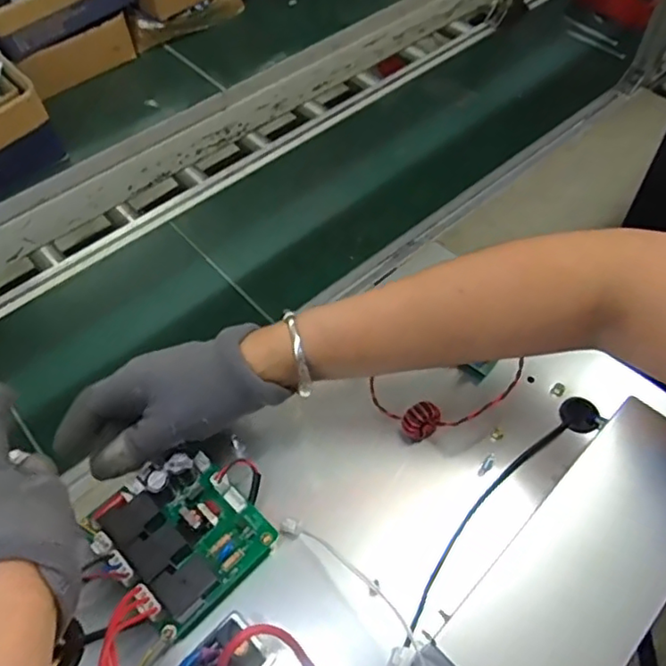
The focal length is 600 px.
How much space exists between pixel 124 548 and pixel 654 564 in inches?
11.95

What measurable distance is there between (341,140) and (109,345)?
2.151ft

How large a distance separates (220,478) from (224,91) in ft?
1.22

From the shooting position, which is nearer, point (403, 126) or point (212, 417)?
point (212, 417)

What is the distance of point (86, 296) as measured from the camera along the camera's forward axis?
100.2cm

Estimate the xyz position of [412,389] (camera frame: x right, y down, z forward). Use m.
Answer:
(0.065, 0.047, 0.496)

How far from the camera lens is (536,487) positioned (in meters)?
0.52

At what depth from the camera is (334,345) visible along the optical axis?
0.37 meters

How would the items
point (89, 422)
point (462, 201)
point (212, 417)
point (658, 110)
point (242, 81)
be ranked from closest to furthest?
1. point (212, 417)
2. point (89, 422)
3. point (242, 81)
4. point (462, 201)
5. point (658, 110)

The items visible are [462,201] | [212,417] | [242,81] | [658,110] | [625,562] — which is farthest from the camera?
[658,110]

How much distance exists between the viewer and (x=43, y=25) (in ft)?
1.73

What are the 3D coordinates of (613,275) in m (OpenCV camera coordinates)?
(0.163, -0.033, 0.348)

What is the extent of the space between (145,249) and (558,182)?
0.74 meters

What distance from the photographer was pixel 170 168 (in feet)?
1.92

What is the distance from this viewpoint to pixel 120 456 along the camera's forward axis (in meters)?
0.39

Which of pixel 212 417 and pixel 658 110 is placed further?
pixel 658 110

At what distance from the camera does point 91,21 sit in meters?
0.55

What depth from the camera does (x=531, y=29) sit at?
1.42m

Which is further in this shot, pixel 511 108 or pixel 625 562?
pixel 511 108

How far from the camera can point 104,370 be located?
844 millimetres

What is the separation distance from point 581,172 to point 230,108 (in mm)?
783

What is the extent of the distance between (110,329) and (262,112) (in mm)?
475

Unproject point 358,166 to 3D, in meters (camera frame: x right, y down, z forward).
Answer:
(0.054, -0.354, 1.279)
